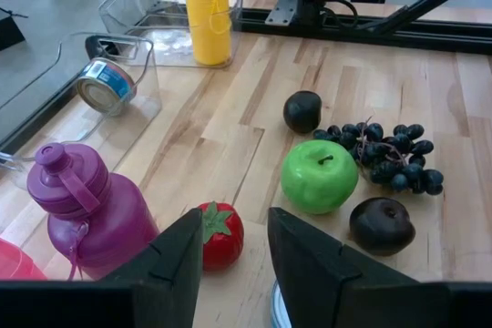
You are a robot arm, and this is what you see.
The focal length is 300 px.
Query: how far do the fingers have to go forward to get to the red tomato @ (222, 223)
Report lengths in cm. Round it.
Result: 15 cm.
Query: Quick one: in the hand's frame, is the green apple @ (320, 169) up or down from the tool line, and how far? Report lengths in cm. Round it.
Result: Down: 5 cm.
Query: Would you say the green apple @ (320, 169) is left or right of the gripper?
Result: Right.
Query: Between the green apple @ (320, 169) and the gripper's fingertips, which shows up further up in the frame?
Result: The green apple @ (320, 169).
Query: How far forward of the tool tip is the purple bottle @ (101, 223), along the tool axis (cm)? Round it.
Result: 8 cm.
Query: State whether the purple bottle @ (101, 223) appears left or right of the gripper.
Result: Left.
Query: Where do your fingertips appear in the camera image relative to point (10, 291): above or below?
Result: Above.
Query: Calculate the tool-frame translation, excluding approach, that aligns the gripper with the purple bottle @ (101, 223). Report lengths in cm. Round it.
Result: Left: 8 cm, down: 5 cm.
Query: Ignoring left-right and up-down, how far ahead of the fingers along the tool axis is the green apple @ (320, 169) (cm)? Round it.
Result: 19 cm.
